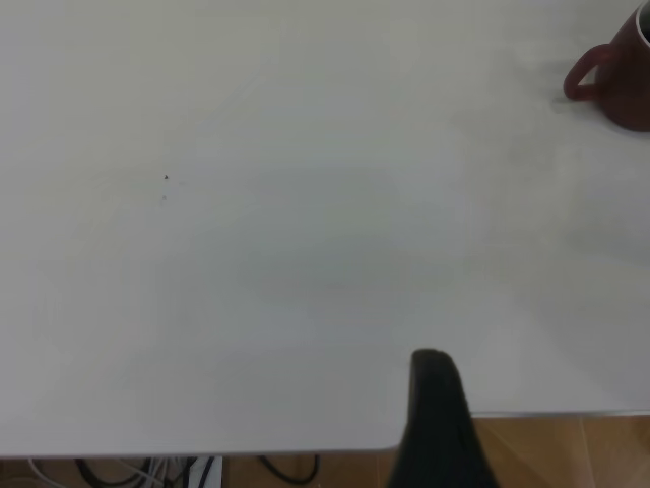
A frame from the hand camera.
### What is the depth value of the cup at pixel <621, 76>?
Measured from the camera, the cup at pixel <621, 76> is 520 mm away.

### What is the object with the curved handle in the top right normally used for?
It is normally used for drinking beverages such as coffee or tea.

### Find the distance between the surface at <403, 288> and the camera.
Measured from the camera, the surface at <403, 288> is 500 mm away.

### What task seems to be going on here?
Possibly reaching for a mug

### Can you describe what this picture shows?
A mostly bare white tabletop has a dark red mug at its upper right edge, with a dark gripper finger poking in at the bottom and some cables on the brown floor below.

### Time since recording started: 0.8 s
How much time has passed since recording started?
0.8 seconds have passed since recording started.

